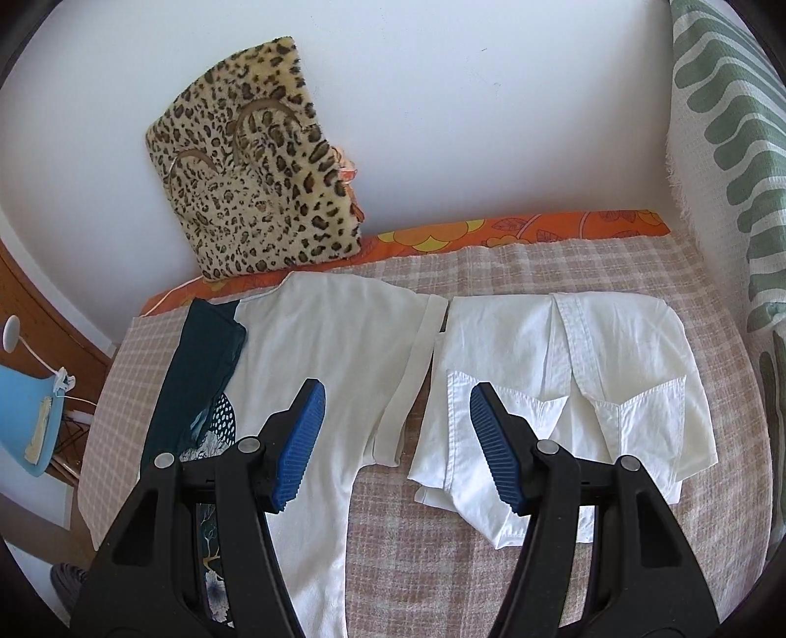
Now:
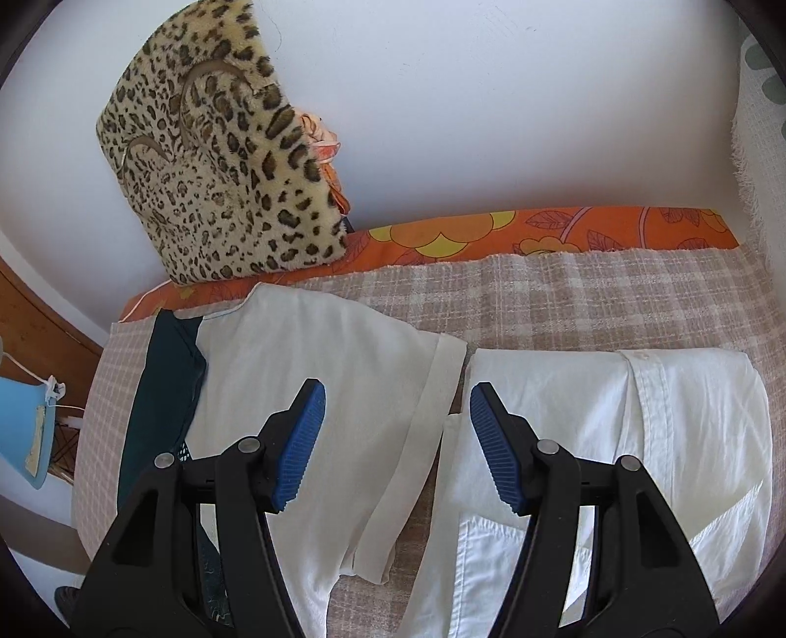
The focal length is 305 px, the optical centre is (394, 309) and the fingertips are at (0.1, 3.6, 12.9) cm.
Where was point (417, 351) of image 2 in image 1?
[415, 304]
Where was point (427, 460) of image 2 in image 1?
[425, 365]
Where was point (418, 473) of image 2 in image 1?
[419, 374]
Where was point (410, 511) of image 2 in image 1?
[413, 402]
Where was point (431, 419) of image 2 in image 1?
[426, 340]
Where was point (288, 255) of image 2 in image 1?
[316, 251]
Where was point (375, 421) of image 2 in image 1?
[387, 349]
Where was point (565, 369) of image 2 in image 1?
[509, 300]
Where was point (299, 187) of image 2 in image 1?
[330, 200]
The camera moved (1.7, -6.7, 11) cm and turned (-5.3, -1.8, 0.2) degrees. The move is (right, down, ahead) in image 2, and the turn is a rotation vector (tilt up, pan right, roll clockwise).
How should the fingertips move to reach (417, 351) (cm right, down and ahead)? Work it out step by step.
Match in image 1: (415, 304)
Lens distortion: small
With the camera's turn undone = (415, 304) rotated by (5.3, 1.8, -0.2) degrees = (425, 276)
Parallax in y = 276 − 351 = -75 px
Pixels from centre = 276 − 309 = -33 px
Depth = (focal length × move down − pixels from centre × move ahead) ÷ parallax = (305 × (-6.7) − (-33) × 11) ÷ (-75) = (-2043.5 − (-363)) ÷ (-75) = -1680.5 ÷ (-75) = 22.4 cm
Right of the camera = (x − centre x) × depth ÷ focal length = (417 − 394) × 22.4 ÷ 305 = 1.7 cm
Down from the camera = (y − centre y) × depth ÷ focal length = (351 − 309) × 22.4 ÷ 305 = 3.1 cm
From the fingertips = (right, down, depth) − fingertips = (1.7, 3.1, 22.4) − (0.1, 3.6, 12.9) = (1.6, -0.5, 9.5) cm
Would closing now pinch that exact spot? no
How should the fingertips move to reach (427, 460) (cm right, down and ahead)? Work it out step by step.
Match in image 1: (425, 365)
Lens distortion: too large to triangulate
Depth ≈ 17.0 cm
Right of the camera ≈ 2.0 cm
Down from the camera ≈ 9.3 cm
From the fingertips = (right, down, depth) − fingertips = (2.0, 9.3, 17.0) − (0.1, 3.6, 12.9) = (1.9, 5.7, 4.1) cm
Would closing now pinch that exact spot? no
